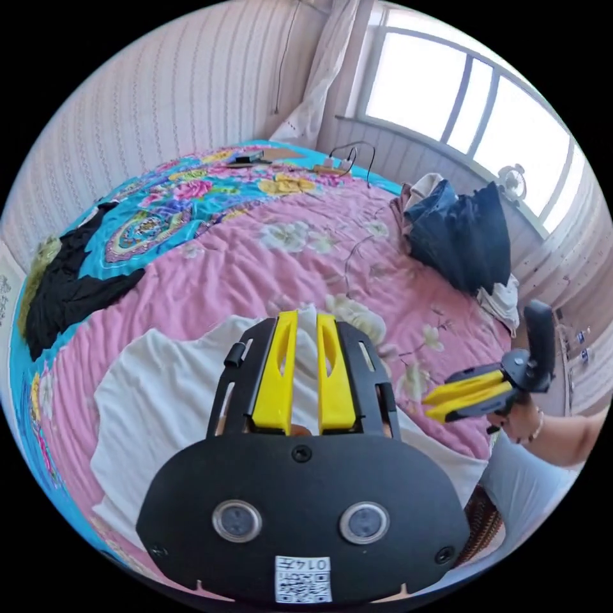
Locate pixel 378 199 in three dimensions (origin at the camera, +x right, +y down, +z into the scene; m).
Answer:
(0.294, -0.471, 0.634)

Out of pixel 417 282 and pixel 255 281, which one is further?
pixel 417 282

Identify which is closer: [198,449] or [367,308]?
[198,449]

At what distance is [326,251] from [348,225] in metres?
0.157

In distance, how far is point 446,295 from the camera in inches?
15.34

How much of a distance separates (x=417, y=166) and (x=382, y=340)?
164.2 centimetres

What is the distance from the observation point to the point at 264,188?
1.830 ft

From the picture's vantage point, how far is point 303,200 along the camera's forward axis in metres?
0.529

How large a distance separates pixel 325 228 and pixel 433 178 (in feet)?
1.591

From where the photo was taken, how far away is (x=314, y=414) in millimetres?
228

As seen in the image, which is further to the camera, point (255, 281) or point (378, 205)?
point (378, 205)

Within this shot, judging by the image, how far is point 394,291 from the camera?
1.207ft

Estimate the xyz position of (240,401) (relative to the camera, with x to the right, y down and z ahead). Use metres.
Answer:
(-0.028, 0.036, 0.065)

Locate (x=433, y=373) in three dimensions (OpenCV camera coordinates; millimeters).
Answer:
(231, 113, 275)

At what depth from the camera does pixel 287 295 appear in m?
0.314

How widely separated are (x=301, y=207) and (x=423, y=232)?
1.169ft

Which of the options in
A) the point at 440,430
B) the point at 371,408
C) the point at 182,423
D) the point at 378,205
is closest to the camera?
the point at 371,408

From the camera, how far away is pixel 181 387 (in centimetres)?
20.7

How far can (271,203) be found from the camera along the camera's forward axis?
496 millimetres

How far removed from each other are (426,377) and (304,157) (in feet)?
4.134

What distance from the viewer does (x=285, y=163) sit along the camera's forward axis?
2.481ft

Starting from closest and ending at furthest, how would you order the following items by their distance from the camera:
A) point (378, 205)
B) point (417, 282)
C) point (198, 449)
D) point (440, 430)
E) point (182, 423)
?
point (198, 449)
point (182, 423)
point (440, 430)
point (417, 282)
point (378, 205)

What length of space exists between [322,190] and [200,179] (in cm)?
53.8
